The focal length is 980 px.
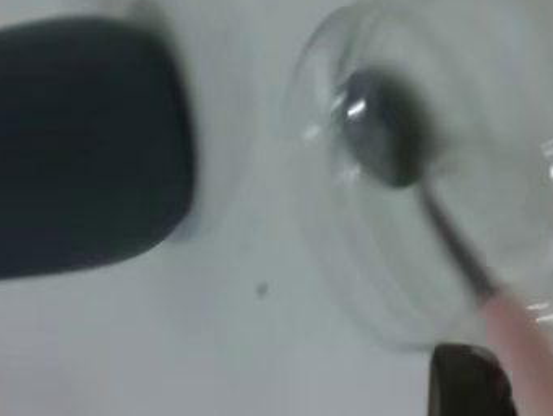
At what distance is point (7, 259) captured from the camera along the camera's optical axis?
0.333 meters

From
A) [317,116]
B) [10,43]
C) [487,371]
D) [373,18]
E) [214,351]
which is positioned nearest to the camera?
[487,371]

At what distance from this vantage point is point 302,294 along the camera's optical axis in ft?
0.988

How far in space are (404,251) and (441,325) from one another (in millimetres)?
20

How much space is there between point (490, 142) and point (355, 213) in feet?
0.202

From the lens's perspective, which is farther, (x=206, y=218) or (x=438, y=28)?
(x=206, y=218)

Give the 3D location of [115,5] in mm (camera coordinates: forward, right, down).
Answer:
(394, -65, -82)

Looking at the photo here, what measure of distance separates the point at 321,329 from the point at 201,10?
0.111 metres

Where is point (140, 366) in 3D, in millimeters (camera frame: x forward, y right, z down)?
(463, -63, 73)

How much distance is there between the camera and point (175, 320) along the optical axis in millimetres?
407

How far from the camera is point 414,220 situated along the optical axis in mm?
240

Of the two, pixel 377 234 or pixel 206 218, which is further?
pixel 206 218

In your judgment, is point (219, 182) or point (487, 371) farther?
point (219, 182)

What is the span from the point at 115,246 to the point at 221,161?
2.04 inches

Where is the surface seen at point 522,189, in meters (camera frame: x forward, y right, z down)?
(0.203, 0.050, -0.004)

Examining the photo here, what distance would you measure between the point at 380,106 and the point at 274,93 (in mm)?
56

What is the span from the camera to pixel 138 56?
345 millimetres

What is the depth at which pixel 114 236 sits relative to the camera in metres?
0.348

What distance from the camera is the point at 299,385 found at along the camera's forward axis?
31.7cm

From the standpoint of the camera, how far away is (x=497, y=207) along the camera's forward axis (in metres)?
0.212

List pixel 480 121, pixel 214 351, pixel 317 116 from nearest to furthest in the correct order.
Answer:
pixel 480 121 < pixel 317 116 < pixel 214 351

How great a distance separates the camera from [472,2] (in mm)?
204

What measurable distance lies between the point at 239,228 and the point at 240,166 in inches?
0.90
